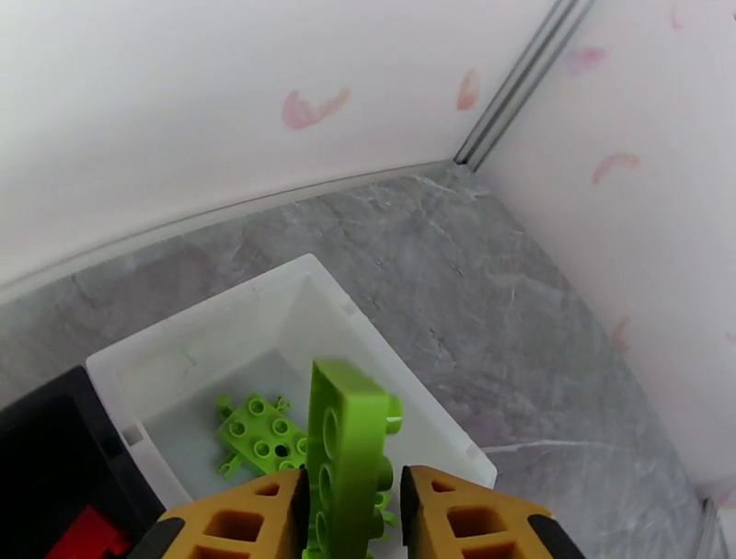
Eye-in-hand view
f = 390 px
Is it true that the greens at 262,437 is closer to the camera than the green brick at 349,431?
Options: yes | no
no
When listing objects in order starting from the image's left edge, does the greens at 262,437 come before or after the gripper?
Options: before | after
before
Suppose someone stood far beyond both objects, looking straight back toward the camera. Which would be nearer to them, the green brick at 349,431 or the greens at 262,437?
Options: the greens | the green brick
the greens
